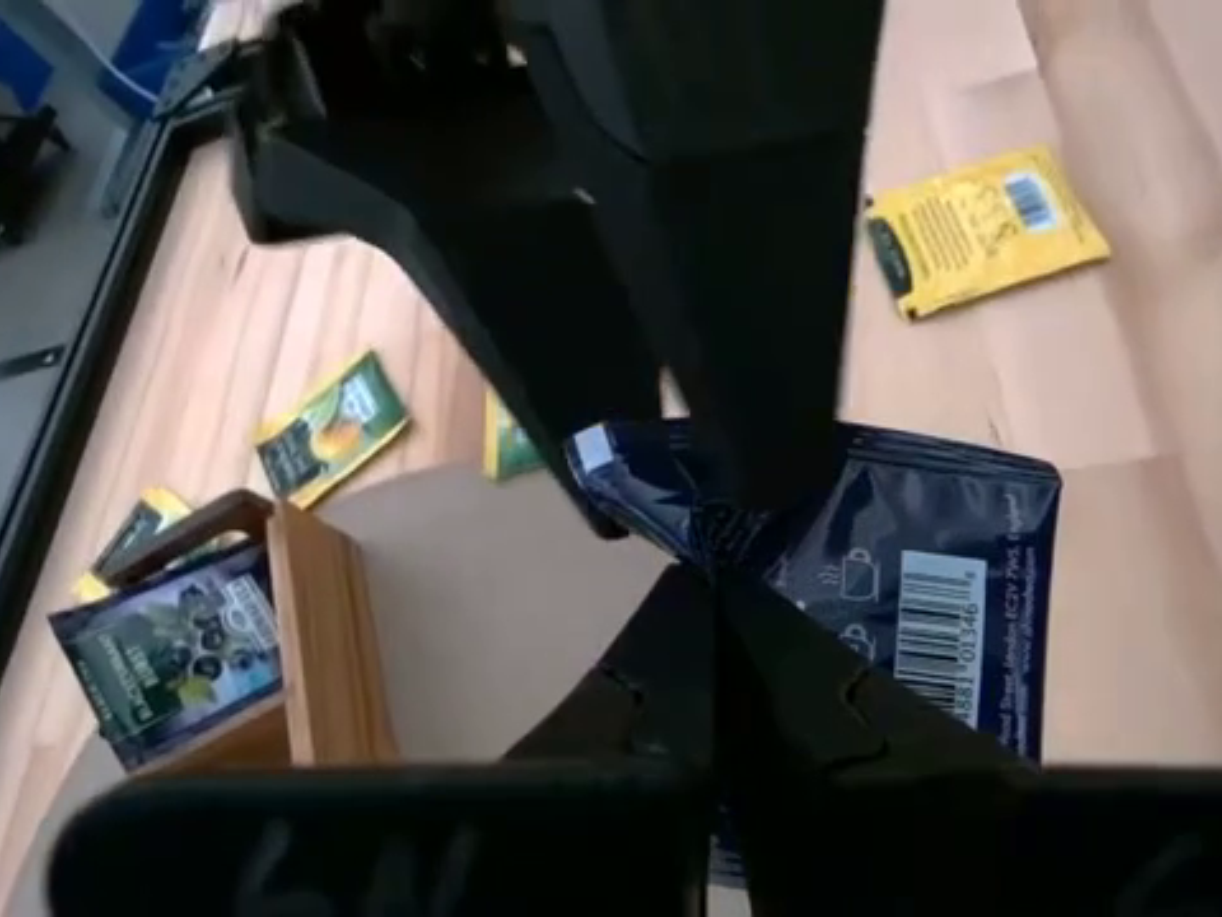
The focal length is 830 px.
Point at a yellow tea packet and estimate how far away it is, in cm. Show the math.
Position in the image: (986, 230)
Edges: (878, 261), (1077, 199)
Apparent span = √((1077 − 878)² + (261 − 199)²) = 208 px
Physical span ≈ 7.7 cm
Depth = focal length × physical span / apparent span = 830 × 7.7 / 208 = 30.7 cm
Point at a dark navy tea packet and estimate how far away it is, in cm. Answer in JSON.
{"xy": [910, 599], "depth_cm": 11.2}
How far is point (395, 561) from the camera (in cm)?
35.3
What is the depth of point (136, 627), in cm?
29.6
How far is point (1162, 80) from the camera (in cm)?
32.7
